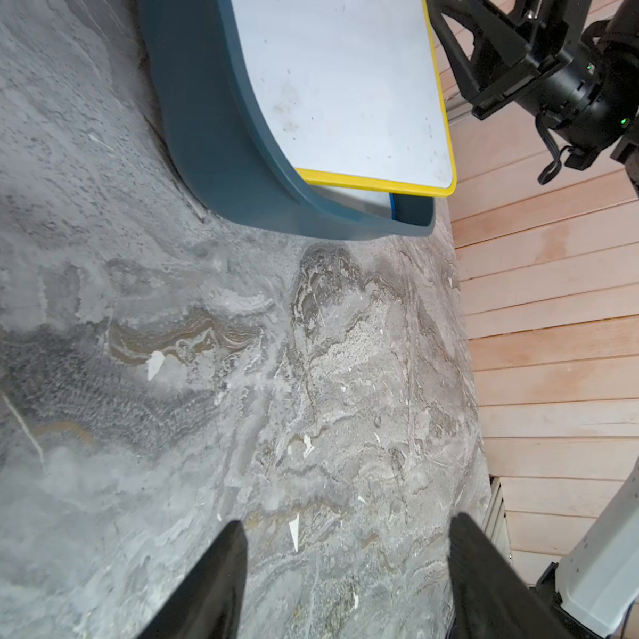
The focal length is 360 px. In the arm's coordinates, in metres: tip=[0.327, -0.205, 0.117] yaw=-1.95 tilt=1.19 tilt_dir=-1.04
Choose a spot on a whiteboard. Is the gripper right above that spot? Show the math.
Whiteboard: at (338, 58)
Going straight down, the gripper lands at: (138, 508)
Offset right in the picture: about 0.027 m
Offset up in the picture: about 0.219 m
Picture right, in the arm's axes = (cos(yaw), sin(yaw)) = (cos(-1.95), sin(-1.95)) = (-0.370, -0.929)
Picture up, in the arm's axes = (-sin(yaw), cos(yaw)) = (0.929, -0.370)
Move = offset right * picture right + offset up * picture up = 0.027 * (-0.370, -0.929) + 0.219 * (0.929, -0.370) = (0.193, -0.106) m
New position = tip + move = (0.327, -0.205) + (0.193, -0.106) = (0.520, -0.311) m
Length of the move = sqrt(0.193^2 + (-0.106)^2) = 0.220 m
Lined up (within 0.02 m)? 0.220 >= 0.02, so no
